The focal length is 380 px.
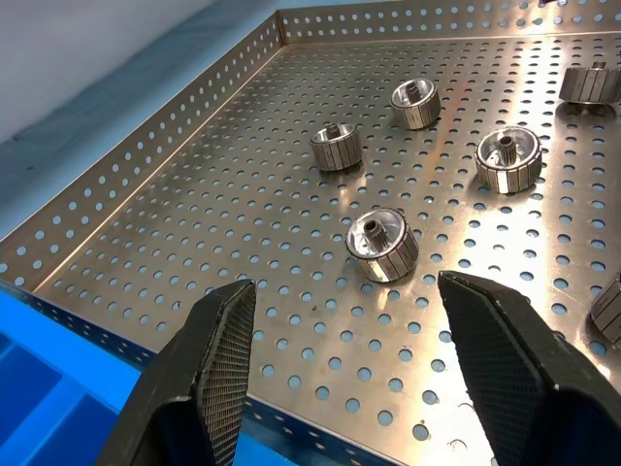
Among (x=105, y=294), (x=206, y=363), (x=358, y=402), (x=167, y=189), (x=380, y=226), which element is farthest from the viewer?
(x=167, y=189)

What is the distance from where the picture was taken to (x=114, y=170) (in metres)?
0.367

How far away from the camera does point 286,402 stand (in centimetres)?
20.0

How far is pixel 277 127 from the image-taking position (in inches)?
15.73

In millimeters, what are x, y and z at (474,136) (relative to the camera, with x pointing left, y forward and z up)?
(-134, 309, 80)

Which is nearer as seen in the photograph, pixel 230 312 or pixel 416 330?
pixel 230 312

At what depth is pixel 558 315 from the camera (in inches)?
7.79

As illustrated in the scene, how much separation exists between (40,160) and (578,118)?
1.810 feet

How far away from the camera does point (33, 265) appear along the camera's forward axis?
1.038ft

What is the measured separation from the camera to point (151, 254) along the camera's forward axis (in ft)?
1.028

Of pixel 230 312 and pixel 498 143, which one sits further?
pixel 498 143

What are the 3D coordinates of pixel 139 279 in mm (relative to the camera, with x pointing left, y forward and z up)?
(133, 297, -34)

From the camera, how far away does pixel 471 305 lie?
8.7 cm

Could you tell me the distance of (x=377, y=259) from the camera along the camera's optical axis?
226 millimetres

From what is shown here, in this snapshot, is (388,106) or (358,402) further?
(388,106)

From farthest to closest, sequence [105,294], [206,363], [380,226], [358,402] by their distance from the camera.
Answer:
1. [105,294]
2. [380,226]
3. [358,402]
4. [206,363]

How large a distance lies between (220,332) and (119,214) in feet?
1.093

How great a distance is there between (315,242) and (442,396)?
135 mm

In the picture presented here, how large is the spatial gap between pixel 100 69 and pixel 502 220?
579mm

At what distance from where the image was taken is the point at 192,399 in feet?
0.204

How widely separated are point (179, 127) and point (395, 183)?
0.839 ft

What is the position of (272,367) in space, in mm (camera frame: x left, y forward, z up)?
(22, 217, -75)
